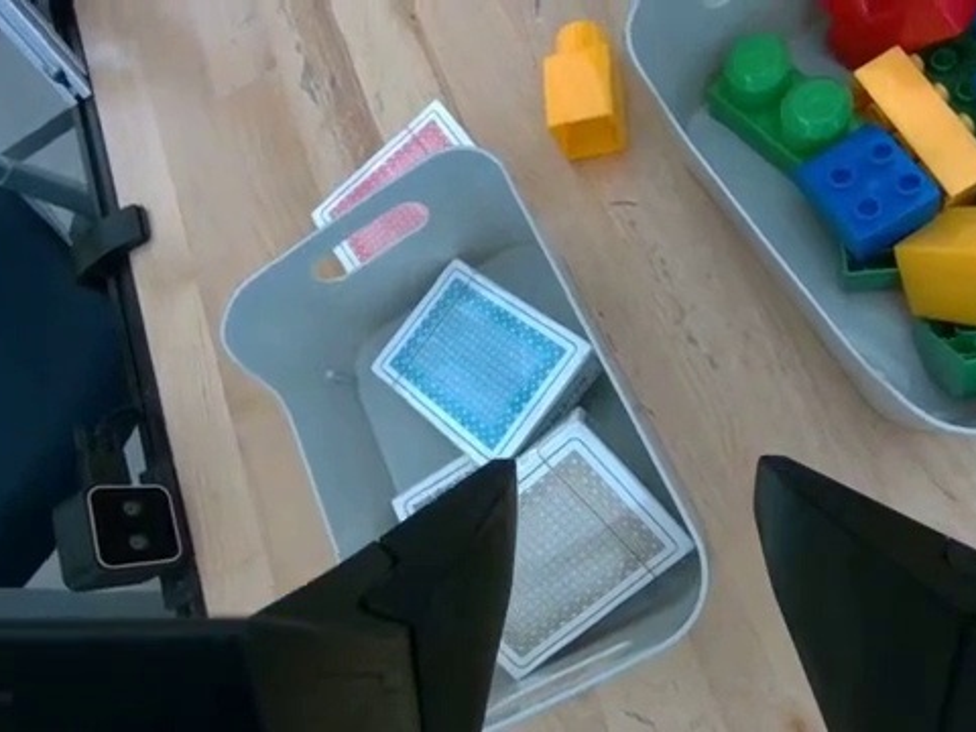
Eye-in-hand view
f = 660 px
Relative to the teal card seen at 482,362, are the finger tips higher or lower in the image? lower
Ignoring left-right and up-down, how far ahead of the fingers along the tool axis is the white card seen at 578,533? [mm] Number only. 110
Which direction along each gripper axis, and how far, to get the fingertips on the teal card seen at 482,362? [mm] left 49, down 40, forward 171
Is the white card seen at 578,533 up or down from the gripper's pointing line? down
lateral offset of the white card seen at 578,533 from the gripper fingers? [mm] left 8
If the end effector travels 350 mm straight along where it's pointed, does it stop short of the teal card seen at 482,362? no
